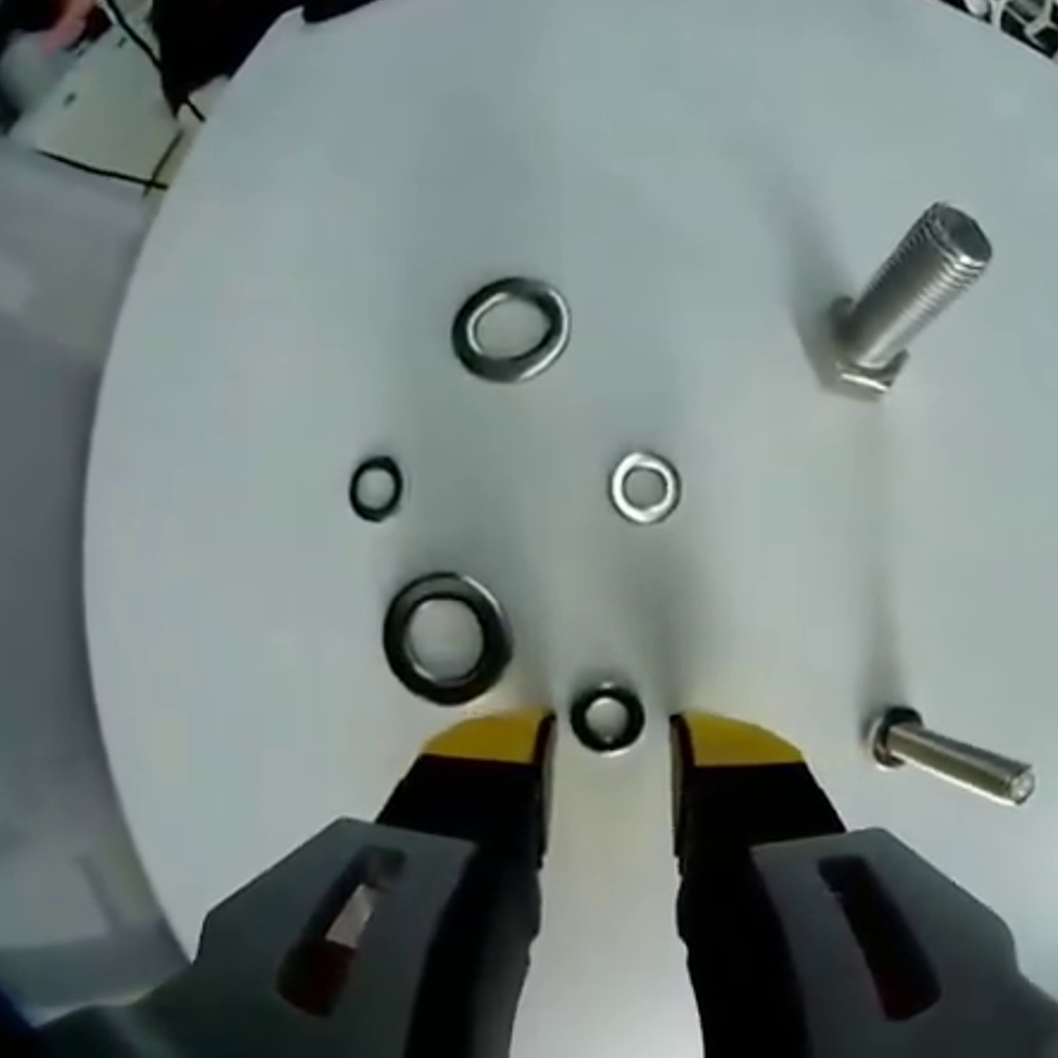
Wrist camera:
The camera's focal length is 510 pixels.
> From the camera's view, to reach the small washer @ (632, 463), which way must the large bolt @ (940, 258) travel horizontally?
1. right 2. left
2
> If the small washer stays put, does the large bolt need a nudge closer to the camera or farther from the camera to meet it?
1. closer 2. farther
2
> The small washer is the goal: which vertical direction on screen gets the large bolt there?
1. up 2. down
2
> Hey, can you tell me if the small washer is wider than 0.8 cm?
1. No 2. Yes
2
